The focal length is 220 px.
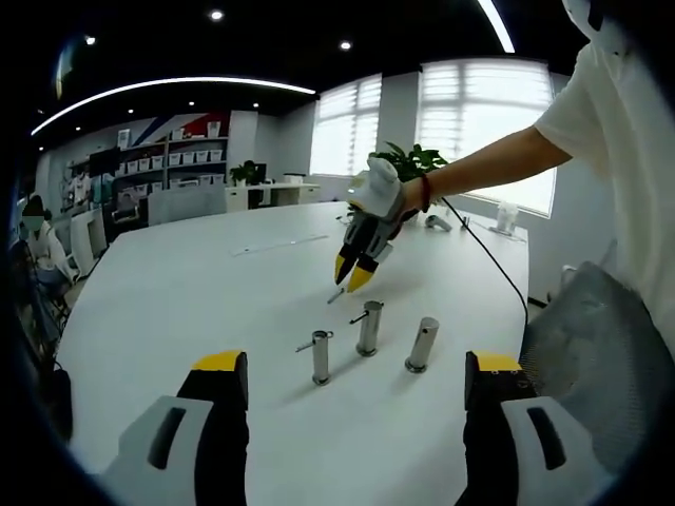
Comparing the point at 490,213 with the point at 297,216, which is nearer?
the point at 297,216

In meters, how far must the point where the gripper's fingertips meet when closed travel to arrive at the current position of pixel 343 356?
0.135

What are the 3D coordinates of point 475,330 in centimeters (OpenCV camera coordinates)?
(18.4, 11.1, 28.8)

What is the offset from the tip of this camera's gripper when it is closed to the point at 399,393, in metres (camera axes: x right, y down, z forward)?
(0.043, 0.079, 0.075)

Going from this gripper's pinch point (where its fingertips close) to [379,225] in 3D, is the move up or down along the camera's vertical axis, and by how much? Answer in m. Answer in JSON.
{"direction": "up", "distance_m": 0.107}

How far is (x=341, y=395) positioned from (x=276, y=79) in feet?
16.126

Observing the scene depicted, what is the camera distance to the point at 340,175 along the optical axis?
11.945 feet

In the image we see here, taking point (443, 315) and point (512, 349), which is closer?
point (512, 349)

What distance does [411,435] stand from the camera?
0.470ft

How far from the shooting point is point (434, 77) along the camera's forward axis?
2042mm

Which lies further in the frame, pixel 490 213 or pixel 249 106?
pixel 249 106

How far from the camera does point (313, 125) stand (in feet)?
12.884

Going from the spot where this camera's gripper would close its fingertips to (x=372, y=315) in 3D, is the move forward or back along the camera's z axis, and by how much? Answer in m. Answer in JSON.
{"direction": "forward", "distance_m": 0.108}

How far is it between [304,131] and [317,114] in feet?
1.755

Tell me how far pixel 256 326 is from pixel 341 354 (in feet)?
0.395

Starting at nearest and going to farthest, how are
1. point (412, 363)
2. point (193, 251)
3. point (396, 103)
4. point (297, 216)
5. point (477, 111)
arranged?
1. point (412, 363)
2. point (193, 251)
3. point (297, 216)
4. point (477, 111)
5. point (396, 103)

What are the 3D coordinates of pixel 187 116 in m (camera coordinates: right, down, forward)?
(-3.815, -3.236, 3.273)

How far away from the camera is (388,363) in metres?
0.232

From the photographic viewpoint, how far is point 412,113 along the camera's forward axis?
2.373m

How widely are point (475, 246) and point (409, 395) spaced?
0.704m

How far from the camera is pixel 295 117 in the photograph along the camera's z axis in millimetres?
4345

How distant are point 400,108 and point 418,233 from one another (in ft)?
8.396

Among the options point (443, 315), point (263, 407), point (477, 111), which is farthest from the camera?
point (477, 111)

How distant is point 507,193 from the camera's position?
6.090 feet

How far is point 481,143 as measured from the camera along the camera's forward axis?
192.5cm

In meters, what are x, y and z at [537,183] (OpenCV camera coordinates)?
(1.845, -0.734, 1.579)

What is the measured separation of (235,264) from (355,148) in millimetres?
3365
